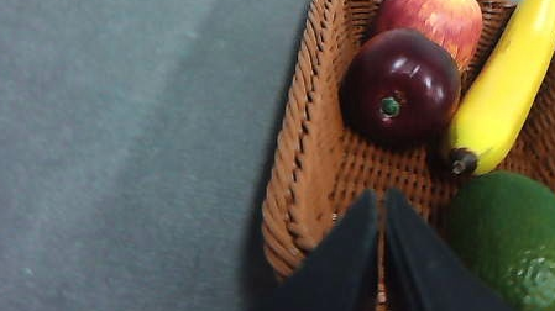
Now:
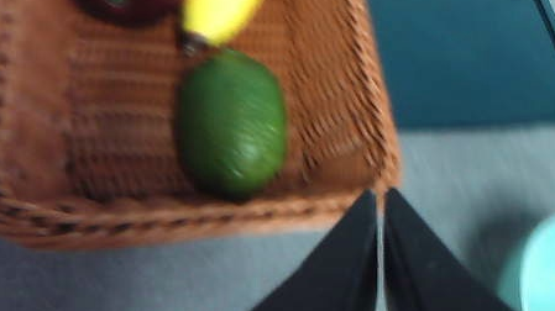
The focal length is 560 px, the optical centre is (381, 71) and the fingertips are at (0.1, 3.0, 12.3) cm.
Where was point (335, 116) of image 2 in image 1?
out of view
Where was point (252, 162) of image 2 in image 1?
out of view
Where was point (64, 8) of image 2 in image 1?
[336, 120]
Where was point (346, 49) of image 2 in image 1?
out of view
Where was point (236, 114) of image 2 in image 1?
[534, 227]
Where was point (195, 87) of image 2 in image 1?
[475, 196]
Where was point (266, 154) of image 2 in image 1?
out of view
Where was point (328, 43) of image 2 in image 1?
out of view
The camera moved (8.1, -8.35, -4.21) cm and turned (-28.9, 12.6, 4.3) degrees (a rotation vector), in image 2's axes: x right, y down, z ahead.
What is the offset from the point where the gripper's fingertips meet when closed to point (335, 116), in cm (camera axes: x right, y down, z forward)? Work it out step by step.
In image 1: out of view, so can't triangulate
Depth: about 34.1 cm
Right of the camera = (x - centre x) * depth / focal length = (335 - 381) * 34.1 / 560 = -2.8 cm
Down from the camera = (y - centre y) * depth / focal length = (116 - 71) * 34.1 / 560 = 2.7 cm
From the fingertips = (right, down, depth) - fingertips = (-2.8, 2.7, 34.1) - (0.1, 3.0, 12.3) = (-2.9, -0.3, 21.8) cm
If I closed now, would that point be between the fingertips? no
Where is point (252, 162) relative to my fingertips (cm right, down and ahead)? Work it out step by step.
In image 1: out of view, so can't triangulate
Depth: about 27.8 cm
Right of the camera = (x - centre x) * depth / focal length = (252 - 381) * 27.8 / 560 = -6.4 cm
Down from the camera = (y - centre y) * depth / focal length = (162 - 71) * 27.8 / 560 = 4.5 cm
From the fingertips = (right, down, depth) - fingertips = (-6.4, 4.5, 27.8) - (0.1, 3.0, 12.3) = (-6.5, 1.5, 15.5) cm
If I closed now, would that point be between the fingertips? no
